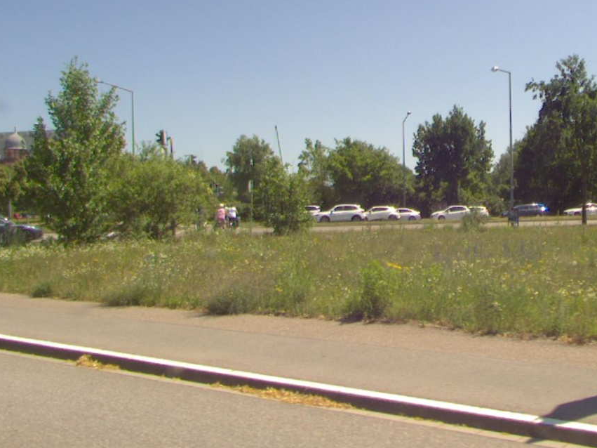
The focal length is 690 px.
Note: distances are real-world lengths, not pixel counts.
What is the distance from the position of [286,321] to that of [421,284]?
265 cm

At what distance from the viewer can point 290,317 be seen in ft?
29.8

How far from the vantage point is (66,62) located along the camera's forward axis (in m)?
24.6

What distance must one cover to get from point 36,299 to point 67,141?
13.8 metres

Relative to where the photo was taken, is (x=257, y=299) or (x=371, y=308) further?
(x=257, y=299)

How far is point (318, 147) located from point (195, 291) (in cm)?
6033

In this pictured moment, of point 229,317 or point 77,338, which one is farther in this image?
point 229,317

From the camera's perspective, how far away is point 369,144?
71.4 meters

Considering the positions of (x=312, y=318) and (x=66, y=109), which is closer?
(x=312, y=318)

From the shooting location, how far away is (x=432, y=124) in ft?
232

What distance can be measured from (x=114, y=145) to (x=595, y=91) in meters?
31.2

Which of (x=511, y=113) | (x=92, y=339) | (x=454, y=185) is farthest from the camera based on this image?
(x=454, y=185)

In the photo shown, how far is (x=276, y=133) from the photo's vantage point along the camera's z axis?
104ft

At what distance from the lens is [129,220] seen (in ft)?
86.7

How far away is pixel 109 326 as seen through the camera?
9255 millimetres

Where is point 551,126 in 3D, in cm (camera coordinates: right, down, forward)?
(1638, -610, 4263)

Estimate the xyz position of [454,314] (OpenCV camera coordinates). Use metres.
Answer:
(1.83, 1.02, 7.92)

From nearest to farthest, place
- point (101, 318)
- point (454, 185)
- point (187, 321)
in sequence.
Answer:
point (187, 321), point (101, 318), point (454, 185)

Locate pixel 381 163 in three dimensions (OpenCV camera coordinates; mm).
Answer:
(8192, -5615, 66562)

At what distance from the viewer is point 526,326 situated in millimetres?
7039

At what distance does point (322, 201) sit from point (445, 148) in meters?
14.2

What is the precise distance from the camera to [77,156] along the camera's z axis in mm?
24637

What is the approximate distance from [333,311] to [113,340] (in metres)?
2.54
